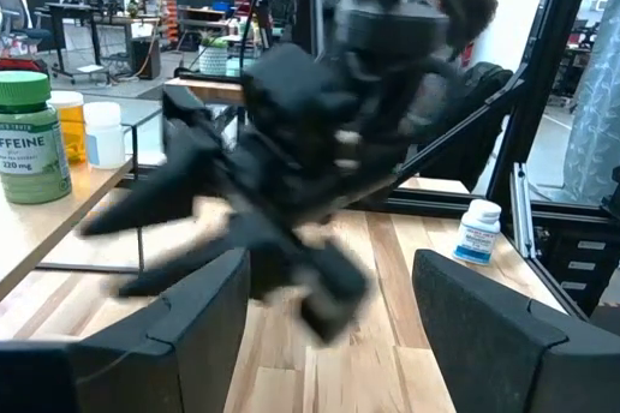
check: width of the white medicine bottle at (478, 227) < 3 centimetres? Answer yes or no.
No
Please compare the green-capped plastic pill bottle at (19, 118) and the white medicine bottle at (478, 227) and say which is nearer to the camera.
The green-capped plastic pill bottle
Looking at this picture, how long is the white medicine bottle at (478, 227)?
9 centimetres
